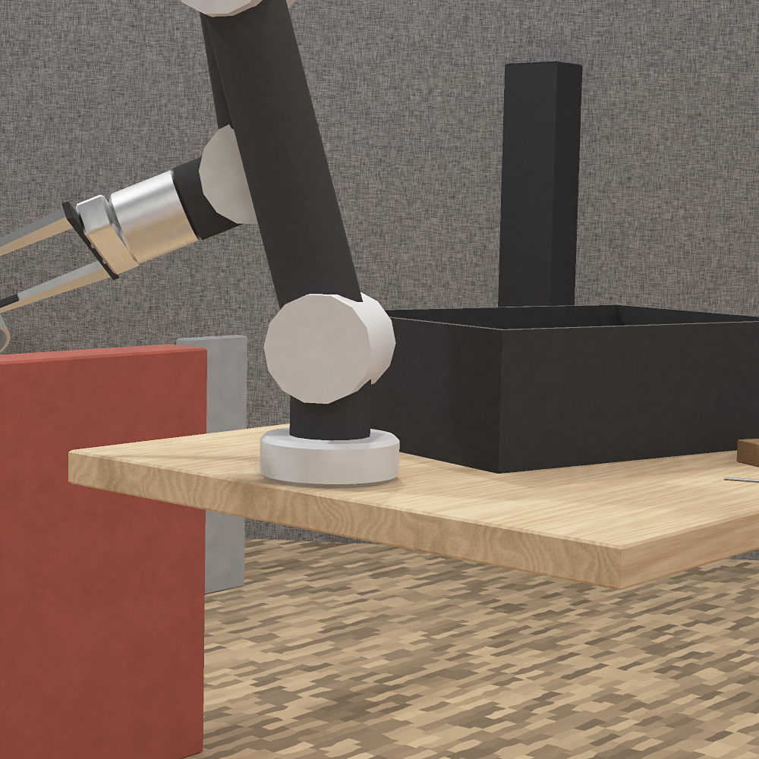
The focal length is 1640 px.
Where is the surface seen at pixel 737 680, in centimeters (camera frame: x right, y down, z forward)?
(74.1, 62.3, 340.0)

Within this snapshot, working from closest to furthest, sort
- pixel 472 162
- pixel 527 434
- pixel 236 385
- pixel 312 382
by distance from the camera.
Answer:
pixel 312 382, pixel 527 434, pixel 236 385, pixel 472 162

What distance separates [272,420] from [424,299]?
0.560m

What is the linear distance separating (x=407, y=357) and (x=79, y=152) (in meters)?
3.399

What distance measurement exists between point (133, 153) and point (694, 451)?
3392 millimetres

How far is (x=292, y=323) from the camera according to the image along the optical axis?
1.279m

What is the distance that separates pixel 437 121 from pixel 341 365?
3378 mm

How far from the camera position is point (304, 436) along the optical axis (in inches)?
51.31

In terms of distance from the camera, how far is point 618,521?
1.167m

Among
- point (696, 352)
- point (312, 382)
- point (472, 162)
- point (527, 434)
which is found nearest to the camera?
point (312, 382)

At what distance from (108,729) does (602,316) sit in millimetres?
1330

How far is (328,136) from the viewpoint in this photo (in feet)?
15.119

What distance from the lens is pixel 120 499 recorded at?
8.807 ft

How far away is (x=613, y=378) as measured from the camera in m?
1.437

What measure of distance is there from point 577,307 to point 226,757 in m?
1.414

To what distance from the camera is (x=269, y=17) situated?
4.210 ft

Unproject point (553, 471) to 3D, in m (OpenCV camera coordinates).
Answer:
(0.147, 0.078, 1.387)

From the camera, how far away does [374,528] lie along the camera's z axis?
4.007 ft

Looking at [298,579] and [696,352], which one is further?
[298,579]

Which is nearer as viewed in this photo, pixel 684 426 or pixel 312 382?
pixel 312 382

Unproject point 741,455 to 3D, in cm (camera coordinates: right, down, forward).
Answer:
(32.1, 6.7, 145.7)

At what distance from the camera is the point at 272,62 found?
128.2 cm

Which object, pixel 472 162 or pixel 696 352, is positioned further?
pixel 472 162
